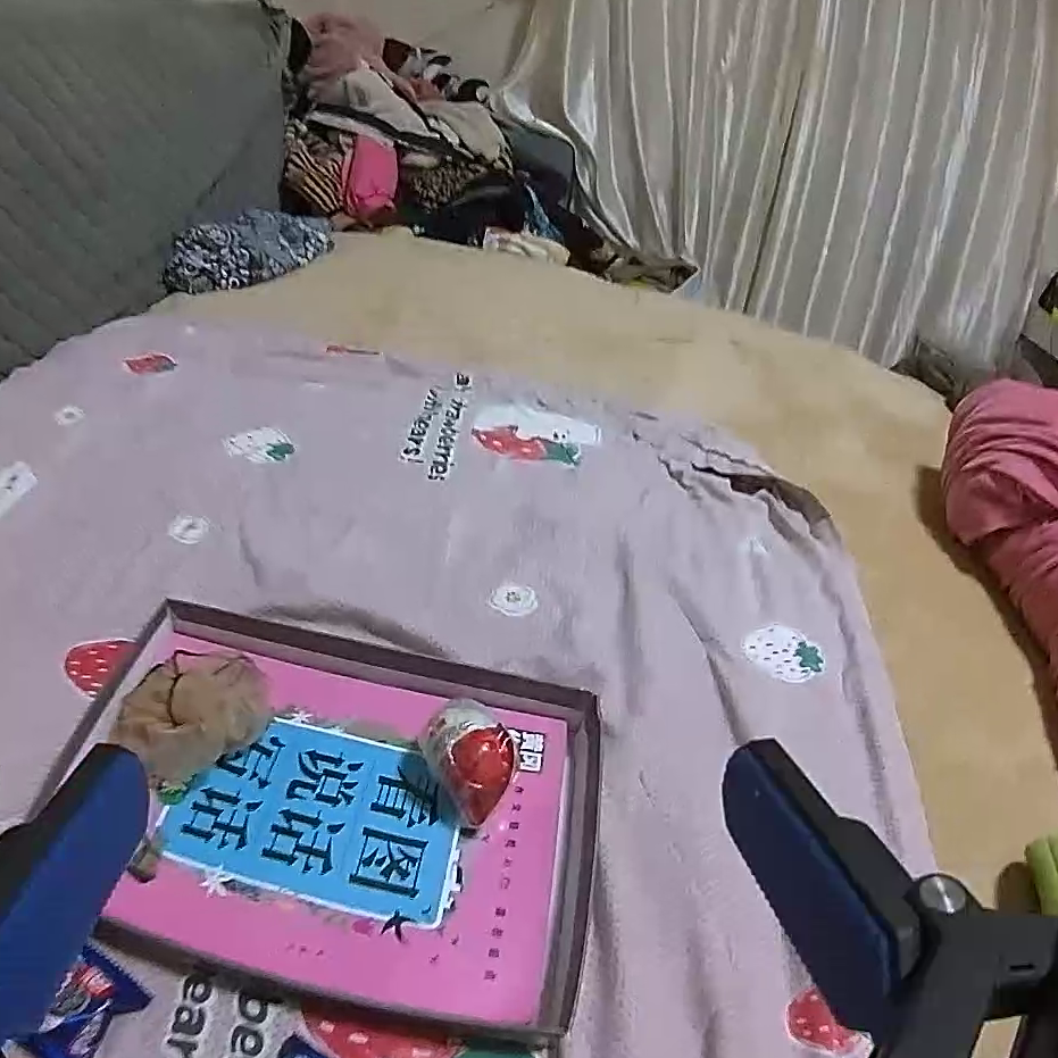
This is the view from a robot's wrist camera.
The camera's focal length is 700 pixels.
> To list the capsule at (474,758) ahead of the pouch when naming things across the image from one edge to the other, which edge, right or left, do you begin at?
Right
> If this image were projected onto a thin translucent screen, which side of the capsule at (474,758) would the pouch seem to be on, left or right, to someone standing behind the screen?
Right
